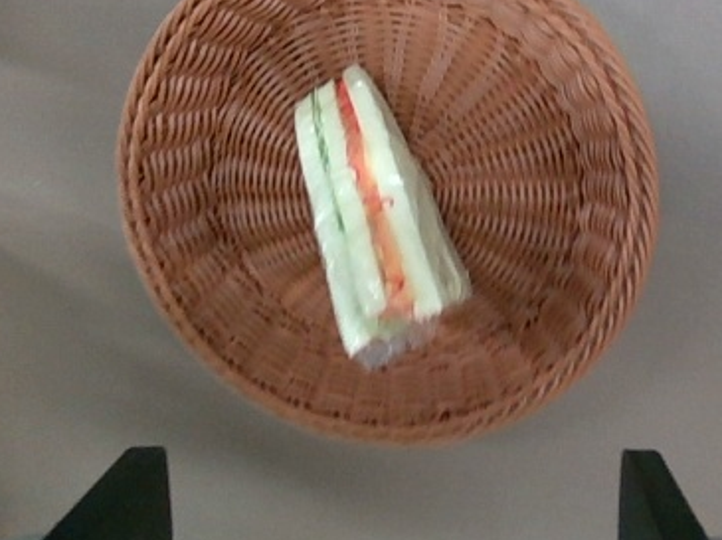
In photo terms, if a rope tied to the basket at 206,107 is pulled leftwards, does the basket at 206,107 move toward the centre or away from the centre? away from the centre
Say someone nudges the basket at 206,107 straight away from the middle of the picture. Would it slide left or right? left
